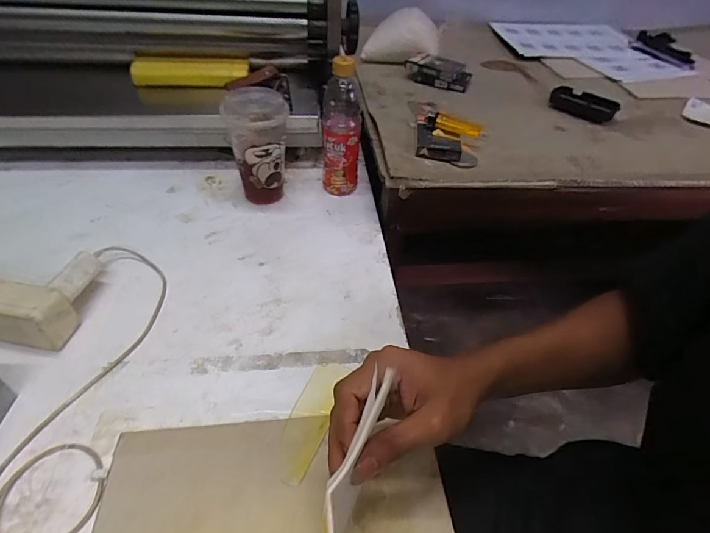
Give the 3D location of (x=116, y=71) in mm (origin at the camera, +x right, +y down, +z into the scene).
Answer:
(-435, -355, 758)

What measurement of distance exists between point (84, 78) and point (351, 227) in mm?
598

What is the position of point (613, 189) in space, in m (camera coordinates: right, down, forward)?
(0.362, -0.107, 0.580)

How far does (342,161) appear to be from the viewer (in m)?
0.621

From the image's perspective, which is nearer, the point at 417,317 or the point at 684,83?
the point at 684,83

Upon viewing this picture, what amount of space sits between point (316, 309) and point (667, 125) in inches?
27.62

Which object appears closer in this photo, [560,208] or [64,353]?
[64,353]

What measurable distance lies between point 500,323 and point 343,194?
948 millimetres

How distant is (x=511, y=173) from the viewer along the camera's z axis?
0.563m

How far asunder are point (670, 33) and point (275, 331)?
3.989 feet

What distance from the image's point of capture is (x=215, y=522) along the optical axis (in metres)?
0.329

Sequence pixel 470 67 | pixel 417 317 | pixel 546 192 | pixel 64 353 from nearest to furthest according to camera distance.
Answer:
pixel 64 353, pixel 546 192, pixel 470 67, pixel 417 317

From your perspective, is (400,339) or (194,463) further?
(400,339)

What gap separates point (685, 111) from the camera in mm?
759

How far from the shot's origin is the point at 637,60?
35.28 inches

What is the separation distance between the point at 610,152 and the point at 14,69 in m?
1.024

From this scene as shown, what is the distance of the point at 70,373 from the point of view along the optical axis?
0.420 m

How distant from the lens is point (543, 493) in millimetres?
421

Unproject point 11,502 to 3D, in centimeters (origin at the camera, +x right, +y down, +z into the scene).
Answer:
(-27.7, 19.0, 33.5)

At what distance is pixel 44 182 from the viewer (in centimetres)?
64.9

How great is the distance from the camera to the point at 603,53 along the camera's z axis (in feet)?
3.044

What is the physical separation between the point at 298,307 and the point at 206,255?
6.24 inches

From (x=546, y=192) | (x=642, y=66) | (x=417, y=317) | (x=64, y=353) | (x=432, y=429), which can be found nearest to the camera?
(x=432, y=429)
